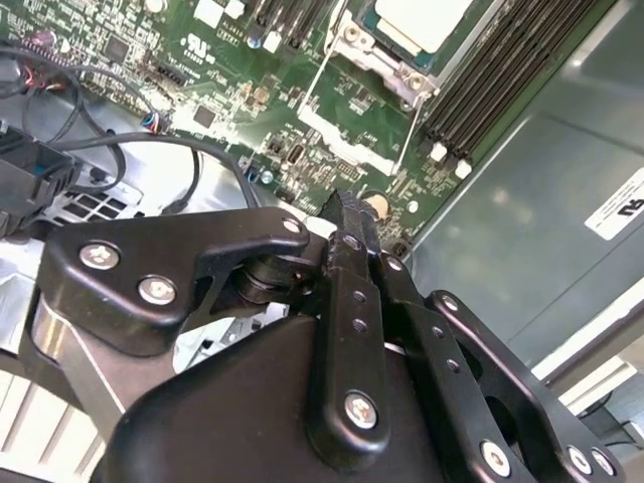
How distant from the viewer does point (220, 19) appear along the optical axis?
21.9cm

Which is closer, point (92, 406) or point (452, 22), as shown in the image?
point (92, 406)

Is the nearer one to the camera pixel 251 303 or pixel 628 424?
pixel 251 303

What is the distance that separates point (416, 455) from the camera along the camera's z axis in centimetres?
6.7

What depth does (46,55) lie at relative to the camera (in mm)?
223

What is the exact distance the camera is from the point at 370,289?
9.8cm

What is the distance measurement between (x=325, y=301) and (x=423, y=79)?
0.186 metres

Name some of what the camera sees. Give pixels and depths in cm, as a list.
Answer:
- cpu [418,20]: 21.4 cm

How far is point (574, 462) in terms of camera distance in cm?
7.8

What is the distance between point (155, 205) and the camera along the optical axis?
0.925 ft

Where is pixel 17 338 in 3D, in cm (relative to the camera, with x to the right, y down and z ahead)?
(-16.8, 5.5, 21.9)

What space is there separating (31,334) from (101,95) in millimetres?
207

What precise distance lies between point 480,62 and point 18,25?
0.259 meters

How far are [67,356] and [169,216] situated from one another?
35mm

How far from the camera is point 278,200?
0.276 metres

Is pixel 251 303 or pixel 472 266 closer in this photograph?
pixel 251 303

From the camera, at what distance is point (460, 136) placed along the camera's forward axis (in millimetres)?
250

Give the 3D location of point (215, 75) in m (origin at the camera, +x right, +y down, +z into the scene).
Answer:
(-0.061, -0.096, 0.232)
